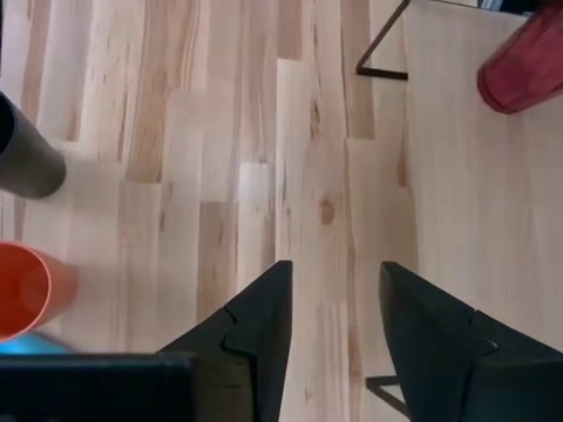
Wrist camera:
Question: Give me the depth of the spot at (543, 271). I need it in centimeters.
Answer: 34.4

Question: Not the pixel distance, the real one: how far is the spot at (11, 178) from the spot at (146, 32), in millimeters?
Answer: 244

